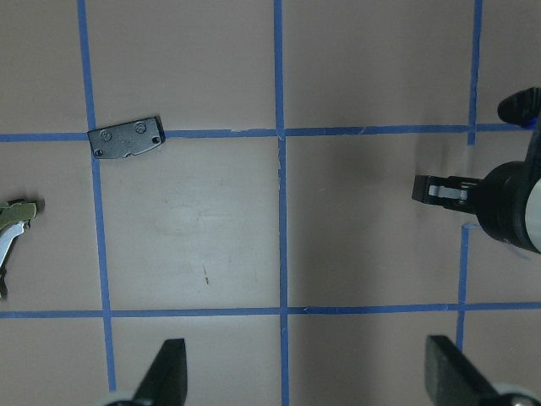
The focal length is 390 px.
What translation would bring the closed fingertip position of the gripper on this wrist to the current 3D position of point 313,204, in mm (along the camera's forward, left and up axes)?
(353, -40, 58)

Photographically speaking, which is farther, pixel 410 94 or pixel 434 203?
pixel 410 94

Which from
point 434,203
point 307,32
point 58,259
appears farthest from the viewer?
point 58,259

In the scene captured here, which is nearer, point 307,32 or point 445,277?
point 307,32

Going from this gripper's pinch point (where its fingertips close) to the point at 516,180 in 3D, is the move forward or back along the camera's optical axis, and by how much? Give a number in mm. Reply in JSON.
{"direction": "forward", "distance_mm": 151}

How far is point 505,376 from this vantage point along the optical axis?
548mm

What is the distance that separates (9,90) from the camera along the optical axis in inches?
19.37

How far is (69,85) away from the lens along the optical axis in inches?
19.33

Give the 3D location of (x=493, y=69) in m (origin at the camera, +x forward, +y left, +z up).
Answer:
(0.487, -0.275, 0.168)

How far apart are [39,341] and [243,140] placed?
15.59 inches

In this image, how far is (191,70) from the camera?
1.602 ft

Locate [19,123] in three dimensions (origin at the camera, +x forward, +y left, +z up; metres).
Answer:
(0.498, 0.322, 0.103)

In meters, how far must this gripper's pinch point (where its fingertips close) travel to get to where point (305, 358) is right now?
0.416

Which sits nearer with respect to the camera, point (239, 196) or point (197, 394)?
point (239, 196)

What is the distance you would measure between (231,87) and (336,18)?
6.03 inches

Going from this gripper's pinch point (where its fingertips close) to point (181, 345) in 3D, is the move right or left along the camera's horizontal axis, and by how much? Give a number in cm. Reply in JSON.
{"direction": "left", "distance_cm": 4.6}

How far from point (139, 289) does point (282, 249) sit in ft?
0.664

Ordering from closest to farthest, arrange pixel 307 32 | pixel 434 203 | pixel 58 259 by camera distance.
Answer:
pixel 434 203 → pixel 307 32 → pixel 58 259

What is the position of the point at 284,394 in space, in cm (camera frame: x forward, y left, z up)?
(55.3, -1.6, -26.8)

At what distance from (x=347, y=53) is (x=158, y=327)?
43.8 cm

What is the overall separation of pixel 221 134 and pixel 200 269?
182 mm

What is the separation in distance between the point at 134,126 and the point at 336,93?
0.256 metres

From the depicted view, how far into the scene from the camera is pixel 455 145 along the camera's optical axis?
50.1 cm

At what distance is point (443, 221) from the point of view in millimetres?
515

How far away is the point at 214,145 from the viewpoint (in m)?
0.502

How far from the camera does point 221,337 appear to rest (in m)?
0.541

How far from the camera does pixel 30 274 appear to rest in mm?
528
